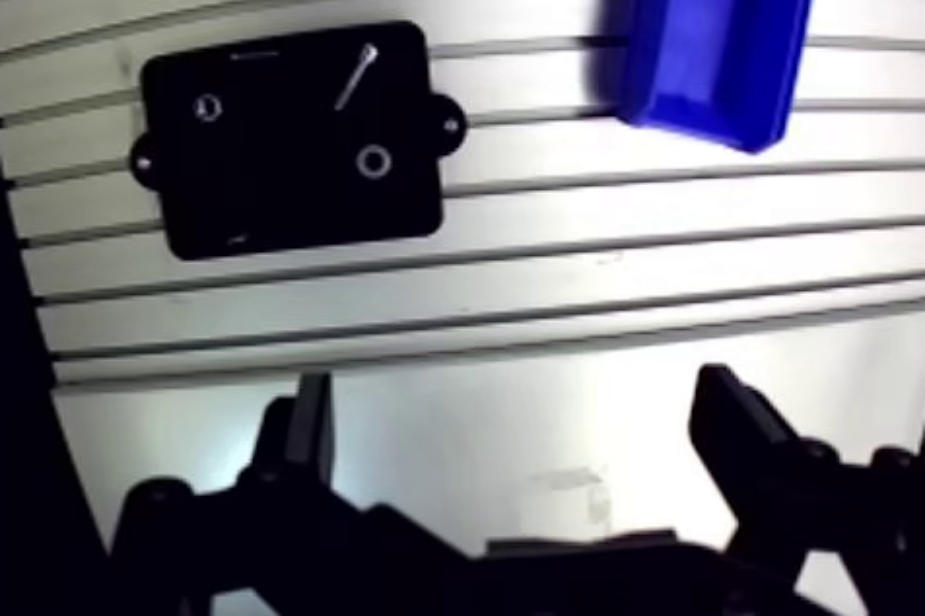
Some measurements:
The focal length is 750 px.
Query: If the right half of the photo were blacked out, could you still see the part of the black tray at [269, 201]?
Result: Yes.
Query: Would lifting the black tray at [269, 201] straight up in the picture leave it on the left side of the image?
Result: Yes.
